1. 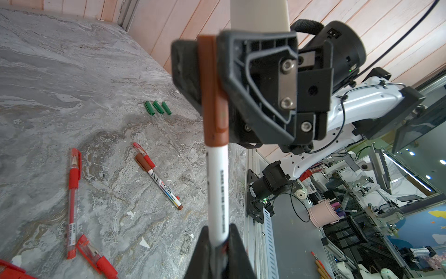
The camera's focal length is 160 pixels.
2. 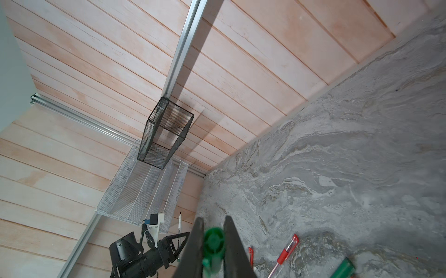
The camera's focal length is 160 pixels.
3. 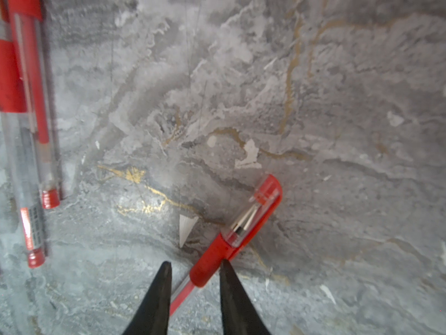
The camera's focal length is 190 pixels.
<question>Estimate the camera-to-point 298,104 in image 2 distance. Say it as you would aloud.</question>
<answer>four hundred ninety-seven millimetres</answer>
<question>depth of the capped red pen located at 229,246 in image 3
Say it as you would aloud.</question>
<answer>ninety-eight millimetres</answer>
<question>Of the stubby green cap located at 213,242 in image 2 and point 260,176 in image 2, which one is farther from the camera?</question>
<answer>point 260,176 in image 2</answer>
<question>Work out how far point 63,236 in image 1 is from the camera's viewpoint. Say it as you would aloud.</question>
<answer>one hundred ninety-four millimetres</answer>
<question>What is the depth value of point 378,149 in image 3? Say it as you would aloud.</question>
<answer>ninety-four millimetres</answer>
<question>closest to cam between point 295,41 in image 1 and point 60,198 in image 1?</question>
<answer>point 295,41 in image 1</answer>
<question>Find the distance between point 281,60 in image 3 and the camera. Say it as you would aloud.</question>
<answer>eighty-four millimetres</answer>
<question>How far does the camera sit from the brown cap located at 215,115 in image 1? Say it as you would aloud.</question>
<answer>sixty-three millimetres</answer>
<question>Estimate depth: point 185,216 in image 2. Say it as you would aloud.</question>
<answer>eight hundred sixty-three millimetres</answer>
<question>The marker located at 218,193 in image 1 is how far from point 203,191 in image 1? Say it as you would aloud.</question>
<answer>three hundred forty-five millimetres</answer>
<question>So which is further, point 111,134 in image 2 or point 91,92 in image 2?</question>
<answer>point 111,134 in image 2</answer>
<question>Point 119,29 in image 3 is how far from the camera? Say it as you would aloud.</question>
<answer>seventy-seven millimetres</answer>
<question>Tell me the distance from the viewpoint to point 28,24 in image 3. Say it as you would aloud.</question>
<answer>seventy-one millimetres</answer>
